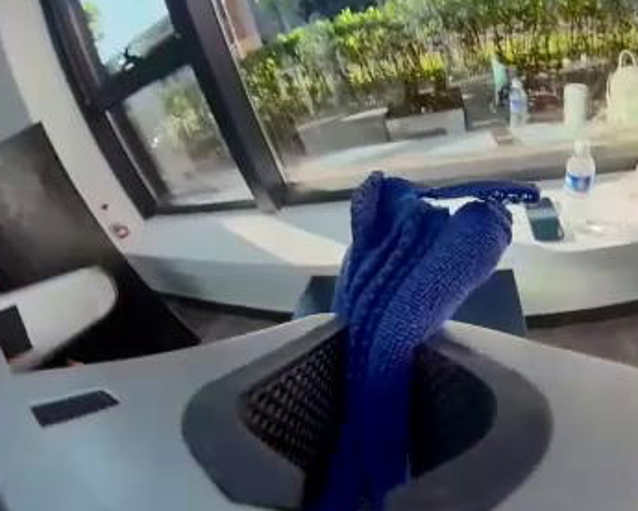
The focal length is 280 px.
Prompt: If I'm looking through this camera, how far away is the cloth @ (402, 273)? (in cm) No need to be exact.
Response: 10

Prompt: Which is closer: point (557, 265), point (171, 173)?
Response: point (557, 265)

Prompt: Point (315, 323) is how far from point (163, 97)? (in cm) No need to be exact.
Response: 136

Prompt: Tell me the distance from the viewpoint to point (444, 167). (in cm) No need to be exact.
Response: 83

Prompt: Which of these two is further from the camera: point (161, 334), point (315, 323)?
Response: point (161, 334)

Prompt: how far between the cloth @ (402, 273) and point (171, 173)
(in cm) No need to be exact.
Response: 161

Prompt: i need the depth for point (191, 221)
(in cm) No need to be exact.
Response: 131

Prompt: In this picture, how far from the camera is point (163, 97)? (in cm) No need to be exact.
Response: 106

